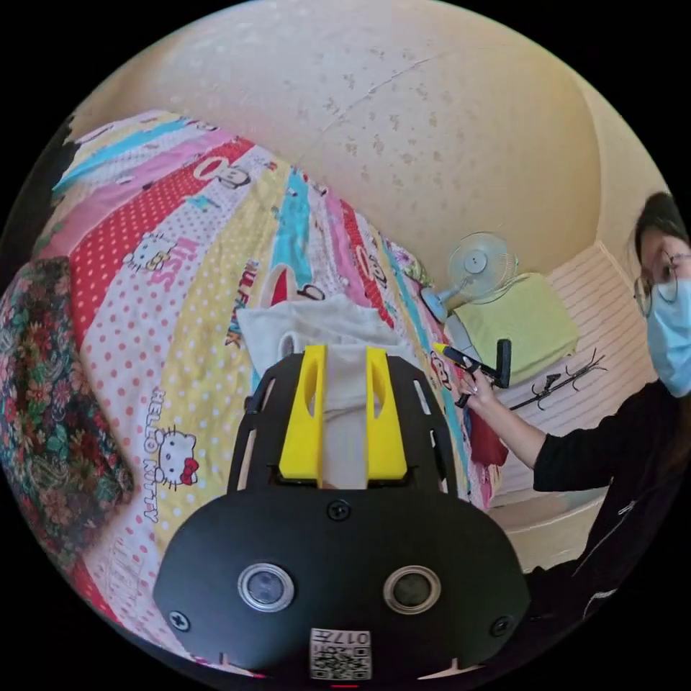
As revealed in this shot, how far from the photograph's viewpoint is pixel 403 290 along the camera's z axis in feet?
2.94

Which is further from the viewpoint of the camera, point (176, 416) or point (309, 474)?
point (176, 416)

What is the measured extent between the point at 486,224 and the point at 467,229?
0.17 m

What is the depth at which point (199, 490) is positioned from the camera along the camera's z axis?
0.13 meters

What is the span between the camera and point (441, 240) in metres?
1.18

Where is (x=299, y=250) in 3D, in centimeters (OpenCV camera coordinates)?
(-11.3, -23.9, 42.7)

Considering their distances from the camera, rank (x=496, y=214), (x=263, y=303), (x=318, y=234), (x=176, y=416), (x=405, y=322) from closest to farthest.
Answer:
(x=176, y=416) < (x=263, y=303) < (x=318, y=234) < (x=405, y=322) < (x=496, y=214)

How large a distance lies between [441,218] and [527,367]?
4.787 feet

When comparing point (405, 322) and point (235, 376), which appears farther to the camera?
point (405, 322)

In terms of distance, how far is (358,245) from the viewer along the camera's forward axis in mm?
747

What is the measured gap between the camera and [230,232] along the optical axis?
287 mm

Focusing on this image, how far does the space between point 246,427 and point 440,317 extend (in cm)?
120.6

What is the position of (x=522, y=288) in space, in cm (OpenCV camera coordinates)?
(176.8, -65.3, 152.2)

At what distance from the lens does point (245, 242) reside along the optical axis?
0.30 metres

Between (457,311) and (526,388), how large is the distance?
3.714ft

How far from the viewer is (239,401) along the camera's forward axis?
20.8cm

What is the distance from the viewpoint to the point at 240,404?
0.21 metres

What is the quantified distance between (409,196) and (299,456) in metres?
1.29

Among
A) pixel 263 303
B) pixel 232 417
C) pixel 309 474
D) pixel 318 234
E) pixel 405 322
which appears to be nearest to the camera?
pixel 309 474

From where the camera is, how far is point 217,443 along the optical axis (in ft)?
0.55

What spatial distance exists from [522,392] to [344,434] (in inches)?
90.62

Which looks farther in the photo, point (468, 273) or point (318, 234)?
point (468, 273)

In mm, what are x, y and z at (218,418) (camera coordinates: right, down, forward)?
(-135, 68, 180)
